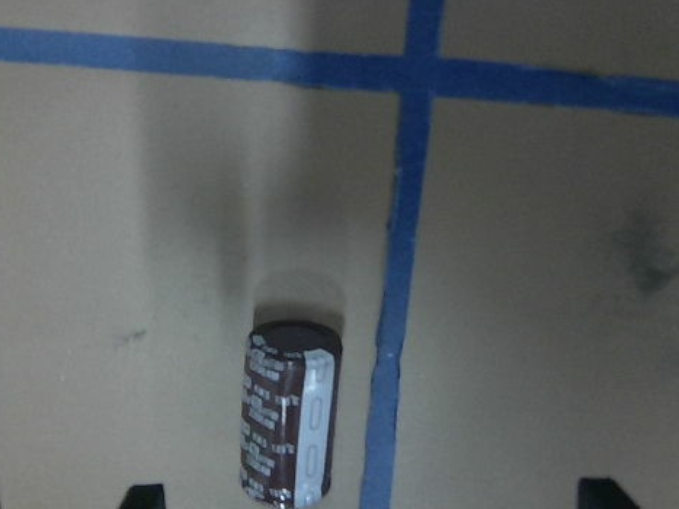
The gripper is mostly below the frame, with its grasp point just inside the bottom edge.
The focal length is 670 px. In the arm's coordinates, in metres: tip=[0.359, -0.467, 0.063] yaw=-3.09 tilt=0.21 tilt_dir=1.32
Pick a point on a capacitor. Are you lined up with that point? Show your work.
Capacitor: pixel (291, 355)
Where the gripper would land: (363, 366)
Offset right in the picture ≈ -0.022 m
Offset up in the picture ≈ 0.016 m
Picture right, in the arm's axes = (cos(yaw), sin(yaw)) = (cos(-3.09), sin(-3.09)) = (-0.999, -0.052)
Picture up, in the arm's axes = (-sin(yaw), cos(yaw)) = (0.052, -0.999)
Move = offset right * picture right + offset up * picture up = -0.022 * (-0.999, -0.052) + 0.016 * (0.052, -0.999) = (0.023, -0.015) m
New position = tip + move = (0.359, -0.467) + (0.023, -0.015) = (0.382, -0.482) m
Length of the move = sqrt(0.023^2 + (-0.015)^2) = 0.027 m
Lined up (within 0.02 m)? 0.027 >= 0.02, so no
